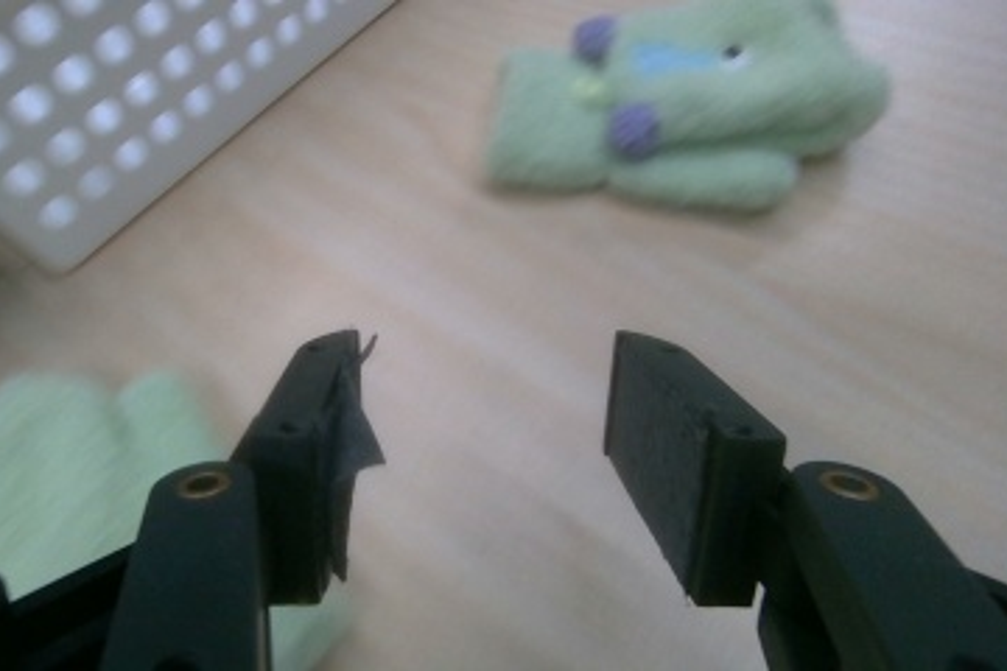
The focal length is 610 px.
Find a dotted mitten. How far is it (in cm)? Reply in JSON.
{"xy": [689, 113], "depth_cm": 17.8}
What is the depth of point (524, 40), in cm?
23.9
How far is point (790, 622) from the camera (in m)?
0.06
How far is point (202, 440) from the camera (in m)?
0.16
